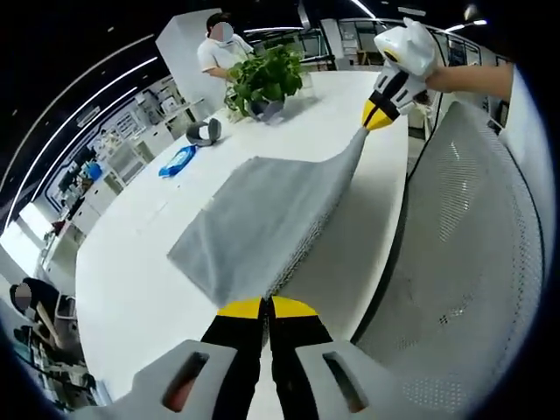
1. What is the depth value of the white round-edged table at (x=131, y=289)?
32.2 centimetres.
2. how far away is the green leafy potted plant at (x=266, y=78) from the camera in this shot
58.0 centimetres.
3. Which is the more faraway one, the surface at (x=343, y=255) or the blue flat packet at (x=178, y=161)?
The blue flat packet at (x=178, y=161).
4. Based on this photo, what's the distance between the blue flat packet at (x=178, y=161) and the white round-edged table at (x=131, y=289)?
50.3 centimetres.
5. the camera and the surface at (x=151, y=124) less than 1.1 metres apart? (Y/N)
N.
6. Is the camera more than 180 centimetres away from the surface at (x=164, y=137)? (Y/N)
Y.
